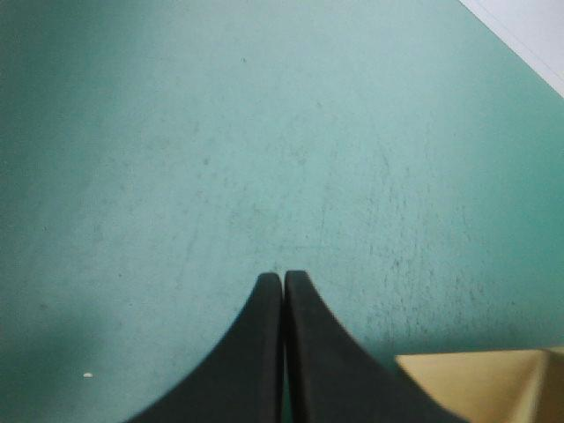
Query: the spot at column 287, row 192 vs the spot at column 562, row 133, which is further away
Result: The spot at column 562, row 133.
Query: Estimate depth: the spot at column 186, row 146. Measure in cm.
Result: 26.0 cm.
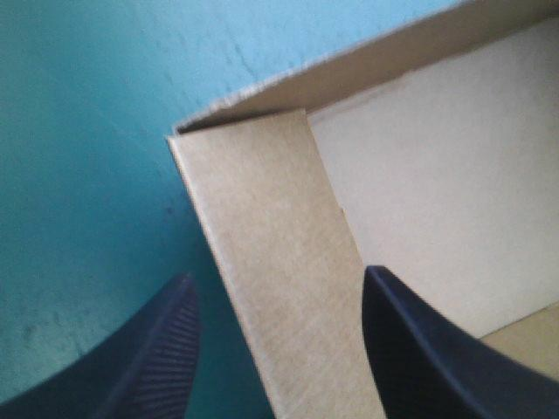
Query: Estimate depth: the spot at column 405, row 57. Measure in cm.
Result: 22.2 cm.
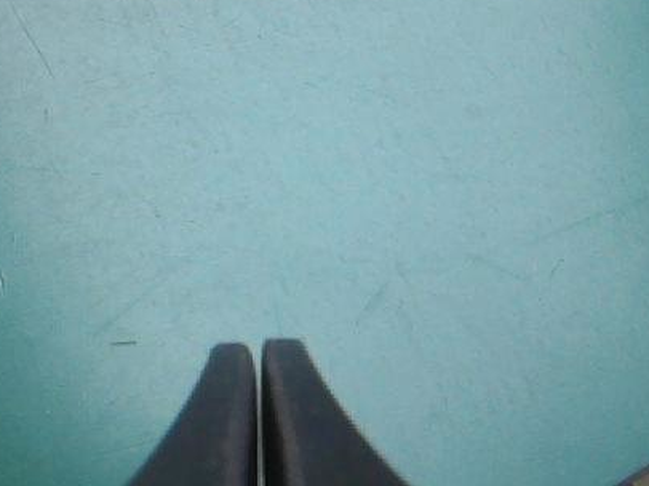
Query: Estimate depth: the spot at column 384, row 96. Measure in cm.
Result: 35.1 cm.
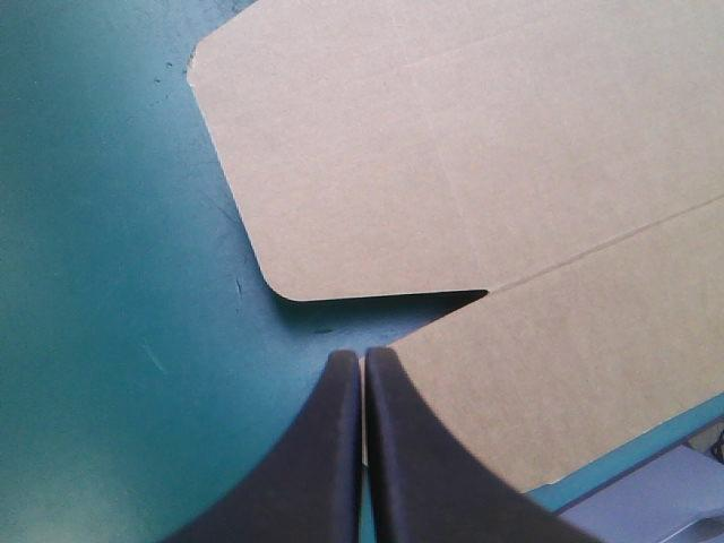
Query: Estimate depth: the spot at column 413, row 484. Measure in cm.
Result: 7.0 cm.
